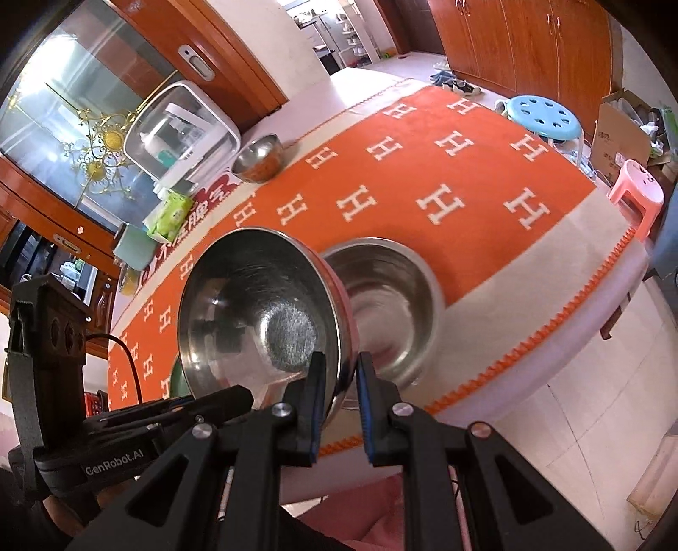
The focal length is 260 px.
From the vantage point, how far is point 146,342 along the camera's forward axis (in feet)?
1.495

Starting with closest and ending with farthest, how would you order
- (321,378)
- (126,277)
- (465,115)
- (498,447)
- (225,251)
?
(498,447) < (321,378) < (225,251) < (465,115) < (126,277)

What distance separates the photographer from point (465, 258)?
239mm

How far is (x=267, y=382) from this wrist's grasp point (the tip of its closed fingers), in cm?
6.4

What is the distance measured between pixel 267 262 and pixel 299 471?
0.222 m

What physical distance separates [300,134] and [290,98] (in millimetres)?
312

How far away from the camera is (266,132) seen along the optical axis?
580 mm

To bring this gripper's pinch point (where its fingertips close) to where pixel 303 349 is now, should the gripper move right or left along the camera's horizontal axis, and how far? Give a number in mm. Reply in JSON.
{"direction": "left", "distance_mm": 24}

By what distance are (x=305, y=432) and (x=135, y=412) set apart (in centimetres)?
15.0

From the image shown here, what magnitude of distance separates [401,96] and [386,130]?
0.428ft

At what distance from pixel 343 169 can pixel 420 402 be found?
0.337 metres

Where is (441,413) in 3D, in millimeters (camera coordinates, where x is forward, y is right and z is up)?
(197, 89, -106)

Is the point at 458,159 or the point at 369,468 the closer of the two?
the point at 369,468

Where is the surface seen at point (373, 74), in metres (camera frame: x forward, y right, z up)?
(0.493, 0.086, 0.565)

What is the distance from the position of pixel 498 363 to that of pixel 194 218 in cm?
66.7

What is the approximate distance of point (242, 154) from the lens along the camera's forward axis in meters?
0.445

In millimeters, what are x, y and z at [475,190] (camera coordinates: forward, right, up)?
(260, 161, 120)

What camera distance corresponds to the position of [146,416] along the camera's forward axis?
0.130 metres

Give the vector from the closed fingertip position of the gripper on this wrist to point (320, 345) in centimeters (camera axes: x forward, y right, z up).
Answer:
(2.2, -1.2, 0.5)

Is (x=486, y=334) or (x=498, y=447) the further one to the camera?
(x=486, y=334)

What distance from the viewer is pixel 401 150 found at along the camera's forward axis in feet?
1.098

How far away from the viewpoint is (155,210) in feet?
1.777

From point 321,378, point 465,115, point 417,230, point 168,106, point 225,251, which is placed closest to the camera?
point 321,378

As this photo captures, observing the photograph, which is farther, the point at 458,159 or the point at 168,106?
the point at 168,106

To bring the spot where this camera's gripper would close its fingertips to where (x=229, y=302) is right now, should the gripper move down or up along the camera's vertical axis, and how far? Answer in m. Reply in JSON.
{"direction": "up", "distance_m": 0.029}

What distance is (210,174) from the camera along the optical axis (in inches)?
23.99

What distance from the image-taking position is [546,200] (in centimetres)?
21.4
